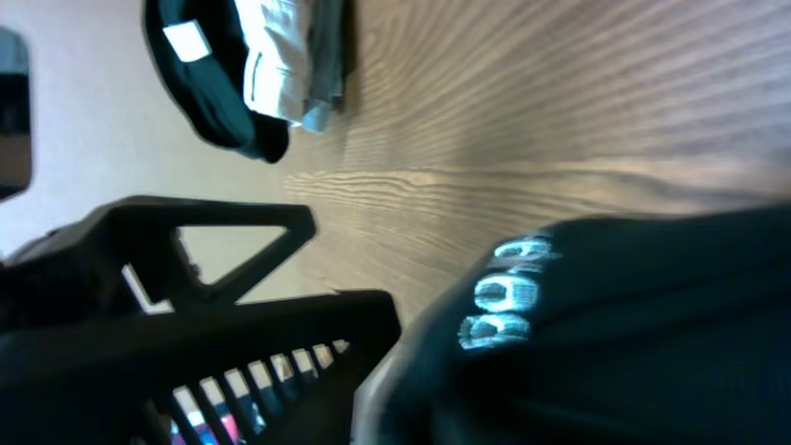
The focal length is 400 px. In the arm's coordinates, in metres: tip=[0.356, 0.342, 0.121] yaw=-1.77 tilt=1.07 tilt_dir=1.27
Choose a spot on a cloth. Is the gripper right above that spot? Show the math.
Cloth: pixel (635, 356)
Where the gripper would land: (666, 267)
Error right in the picture ≈ 0.002 m
Error up in the picture ≈ -0.034 m
Picture right, in the arm's axes = (cos(yaw), sin(yaw)) = (cos(-1.77), sin(-1.77)) = (-0.198, -0.980)
Picture up, in the arm's axes = (-sin(yaw), cos(yaw)) = (0.980, -0.198)
Move = error right × picture right + error up × picture up = 0.002 × (-0.198, -0.980) + (-0.034) × (0.980, -0.198) = (-0.034, 0.005) m
New position = tip + move = (0.356, 0.342) + (-0.034, 0.005) = (0.322, 0.347) m
Length of the move = √((-0.034)² + 0.005²) = 0.034 m
Lined up (within 0.02 m)? 0.034 ≥ 0.02, so no
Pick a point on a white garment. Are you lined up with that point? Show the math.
White garment: pixel (276, 19)
Where the gripper would land: (666, 267)
Error right in the picture ≈ -0.288 m
Error up in the picture ≈ 0.110 m
Picture right, in the arm's axes = (cos(yaw), sin(yaw)) = (cos(-1.77), sin(-1.77)) = (-0.198, -0.980)
Picture up, in the arm's axes = (-sin(yaw), cos(yaw)) = (0.980, -0.198)
Move = error right × picture right + error up × picture up = -0.288 × (-0.198, -0.980) + 0.110 × (0.980, -0.198) = (0.165, 0.260) m
New position = tip + move = (0.356, 0.342) + (0.165, 0.260) = (0.521, 0.602) m
Length of the move = √(0.165² + 0.260²) = 0.308 m
Lined up (within 0.02 m)? 0.308 ≥ 0.02, so no
